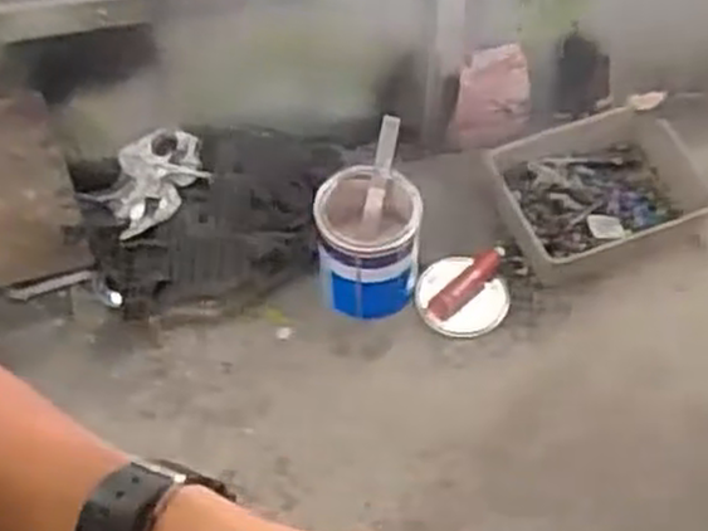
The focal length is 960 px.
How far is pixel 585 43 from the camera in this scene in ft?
6.813

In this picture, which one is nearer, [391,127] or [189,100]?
[391,127]

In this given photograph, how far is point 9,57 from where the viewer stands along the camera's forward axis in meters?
1.819

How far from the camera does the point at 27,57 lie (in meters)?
1.827

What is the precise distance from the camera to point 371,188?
5.902 feet

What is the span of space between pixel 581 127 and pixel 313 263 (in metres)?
0.676

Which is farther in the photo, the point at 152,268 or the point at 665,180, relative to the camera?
the point at 665,180

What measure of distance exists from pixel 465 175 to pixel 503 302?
0.327 m

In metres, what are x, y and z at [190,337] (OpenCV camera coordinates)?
(-0.296, 0.133, 1.811)

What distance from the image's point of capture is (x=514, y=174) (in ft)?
6.475

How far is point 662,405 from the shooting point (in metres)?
1.689

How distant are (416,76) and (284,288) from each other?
508mm

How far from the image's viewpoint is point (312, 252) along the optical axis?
1.801 m

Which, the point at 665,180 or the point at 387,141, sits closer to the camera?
the point at 387,141

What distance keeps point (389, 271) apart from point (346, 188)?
22.9 cm

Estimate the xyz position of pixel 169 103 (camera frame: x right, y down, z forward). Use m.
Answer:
(-0.356, -0.315, 1.941)

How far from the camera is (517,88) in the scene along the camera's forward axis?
2533 millimetres

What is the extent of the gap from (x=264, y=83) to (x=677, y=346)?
0.952 meters

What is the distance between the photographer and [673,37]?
202.3 cm

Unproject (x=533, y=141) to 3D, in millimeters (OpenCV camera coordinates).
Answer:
(377, -260, 1992)

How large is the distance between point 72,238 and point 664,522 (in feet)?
3.904
